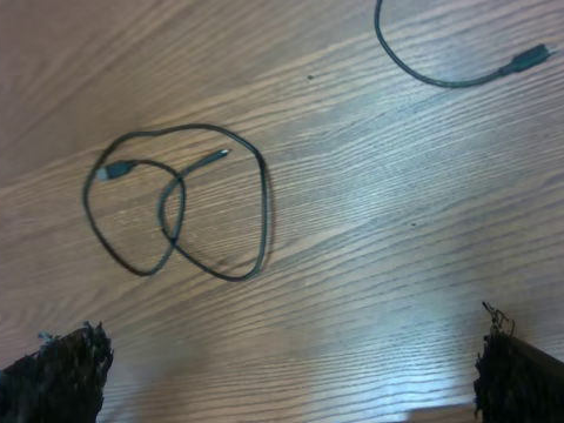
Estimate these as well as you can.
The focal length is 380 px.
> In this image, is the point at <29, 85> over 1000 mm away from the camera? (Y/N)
N.
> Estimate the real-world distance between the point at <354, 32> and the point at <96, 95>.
298 mm.
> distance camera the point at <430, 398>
344 mm.
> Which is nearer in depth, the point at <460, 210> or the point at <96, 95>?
The point at <460, 210>.
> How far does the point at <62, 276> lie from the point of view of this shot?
492 mm.
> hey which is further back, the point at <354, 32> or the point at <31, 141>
The point at <31, 141>.
